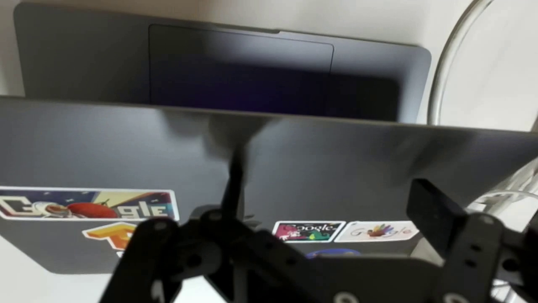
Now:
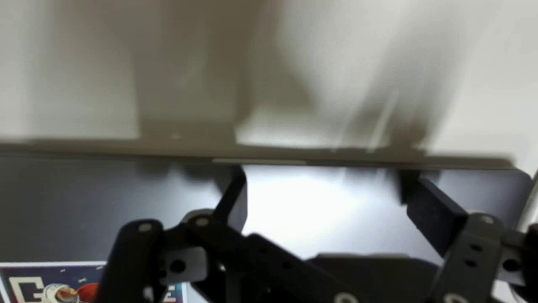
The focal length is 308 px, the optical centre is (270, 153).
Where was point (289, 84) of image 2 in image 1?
out of view
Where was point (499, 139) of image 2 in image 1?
[411, 28]
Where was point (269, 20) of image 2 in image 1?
out of view
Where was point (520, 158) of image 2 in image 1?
[428, 44]
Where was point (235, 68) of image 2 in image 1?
out of view
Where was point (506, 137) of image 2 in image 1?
[416, 26]
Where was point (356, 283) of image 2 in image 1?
on the gripper
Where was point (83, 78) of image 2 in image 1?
out of view
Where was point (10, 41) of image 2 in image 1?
out of view
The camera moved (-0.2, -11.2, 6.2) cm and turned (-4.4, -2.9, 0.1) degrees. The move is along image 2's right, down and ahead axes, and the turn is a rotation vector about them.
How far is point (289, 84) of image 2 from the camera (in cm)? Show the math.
In image 1: out of view, so can't triangulate
Estimated depth ~ 14.6 cm
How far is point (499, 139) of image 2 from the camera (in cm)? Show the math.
In image 1: (411, 28)
Lens distortion: small
Without the rotation = (411, 28) rotated by (4.4, 2.9, -0.1) degrees = (436, -4)
Disparity in y = -4 - 139 = -143 px
Pixels from centre = -4 - 153 = -157 px
Depth = (focal length * move down - pixels from centre * move ahead) / disparity = (308 * (-11.2) - (-157) * 6.2) / (-143) = (-3449.6 - (-973.4)) / (-143) = -2476.2 / (-143) = 17.3 cm
